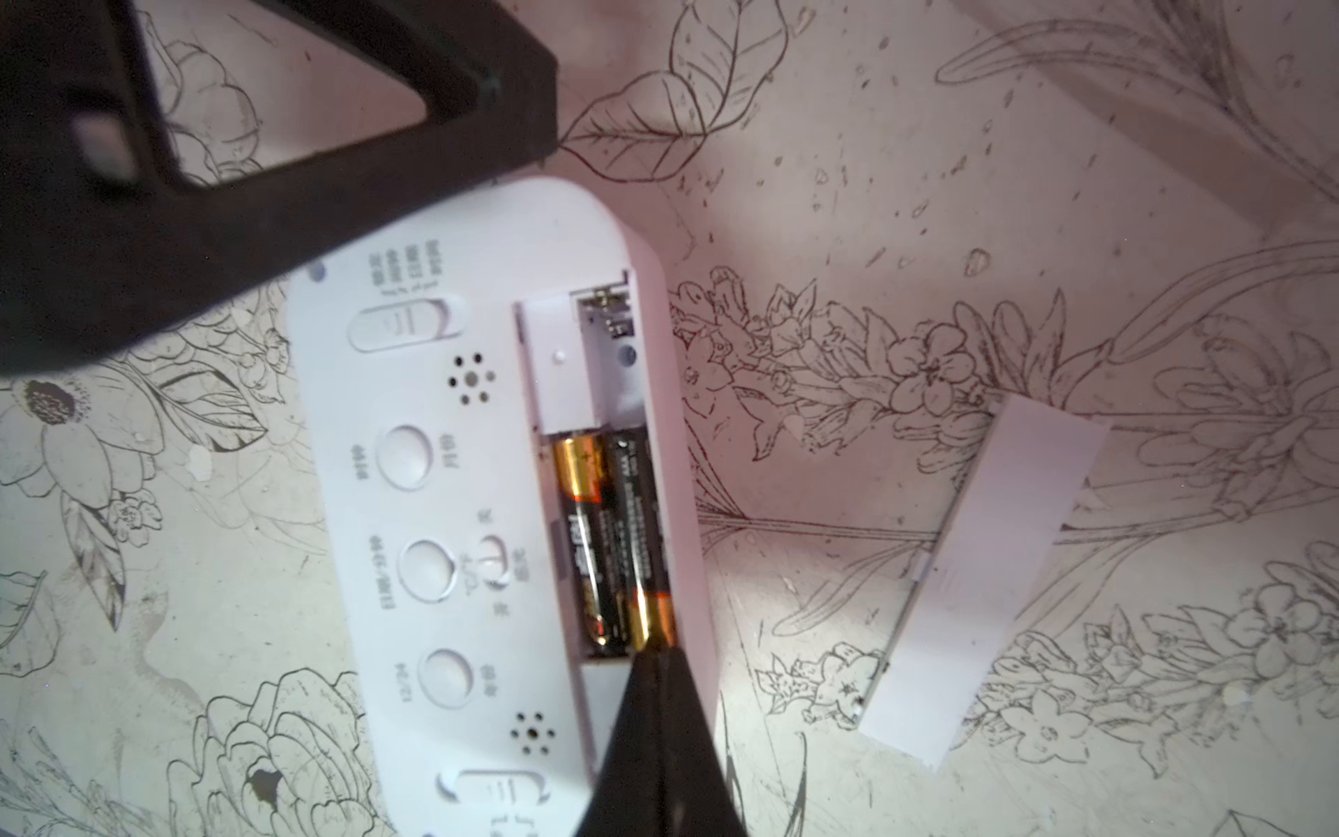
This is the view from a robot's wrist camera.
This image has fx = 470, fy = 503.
length estimate for the flat white rectangular cover at column 985, row 573 (centimeters): 9.5
